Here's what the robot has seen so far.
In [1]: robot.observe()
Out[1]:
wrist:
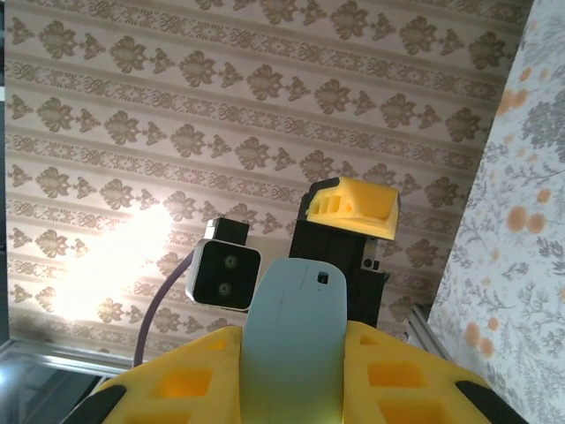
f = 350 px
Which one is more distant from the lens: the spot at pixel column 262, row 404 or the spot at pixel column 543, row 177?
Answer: the spot at pixel column 543, row 177
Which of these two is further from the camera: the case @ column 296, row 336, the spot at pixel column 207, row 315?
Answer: the spot at pixel column 207, row 315
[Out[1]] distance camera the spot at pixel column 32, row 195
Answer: 74.2 centimeters
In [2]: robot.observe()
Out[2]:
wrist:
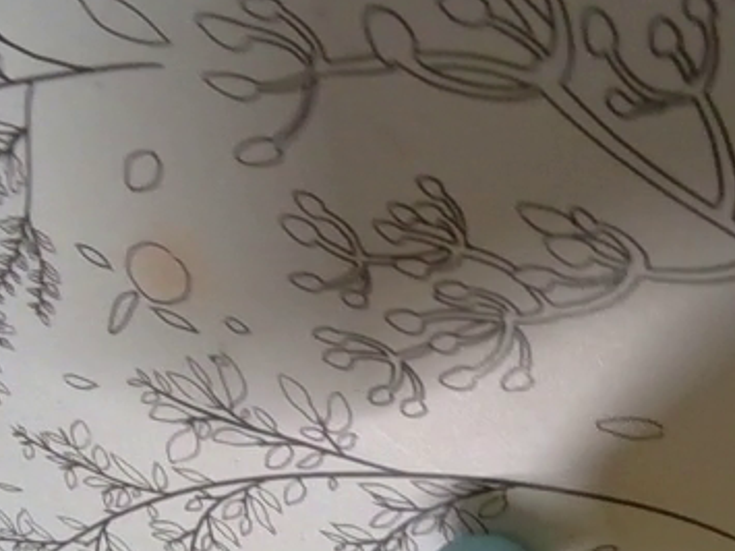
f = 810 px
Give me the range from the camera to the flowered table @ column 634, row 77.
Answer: 6.9 centimeters
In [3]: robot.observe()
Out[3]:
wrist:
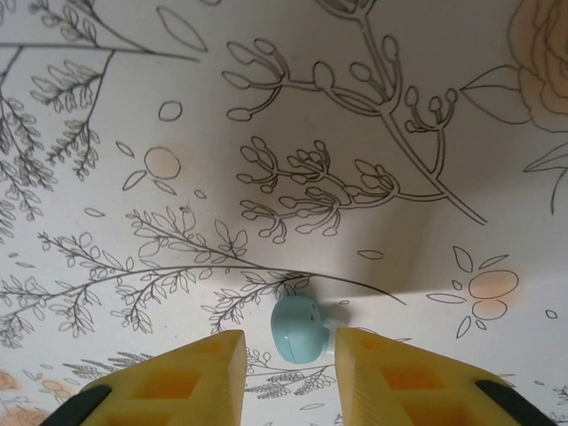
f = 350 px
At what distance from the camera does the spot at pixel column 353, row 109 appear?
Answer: 7.4 centimeters
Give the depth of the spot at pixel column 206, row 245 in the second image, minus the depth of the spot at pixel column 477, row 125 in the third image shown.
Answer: 2.3 centimeters
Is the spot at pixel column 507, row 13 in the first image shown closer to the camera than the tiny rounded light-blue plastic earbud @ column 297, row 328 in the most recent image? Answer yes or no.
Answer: no
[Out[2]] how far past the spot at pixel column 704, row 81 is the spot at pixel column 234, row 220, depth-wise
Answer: 2.5 centimeters
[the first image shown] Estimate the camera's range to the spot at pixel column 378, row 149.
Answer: 71.0 centimeters
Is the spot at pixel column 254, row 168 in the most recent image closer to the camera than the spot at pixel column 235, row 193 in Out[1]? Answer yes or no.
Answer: yes
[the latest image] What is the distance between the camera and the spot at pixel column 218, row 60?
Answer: 7.1 centimeters
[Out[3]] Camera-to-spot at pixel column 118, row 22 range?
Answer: 6.9 centimeters
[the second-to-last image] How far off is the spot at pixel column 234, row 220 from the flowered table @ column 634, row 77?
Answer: 4.5 centimeters
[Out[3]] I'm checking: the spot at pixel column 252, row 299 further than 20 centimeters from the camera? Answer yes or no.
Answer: no
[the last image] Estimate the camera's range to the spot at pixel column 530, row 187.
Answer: 7.9 centimeters
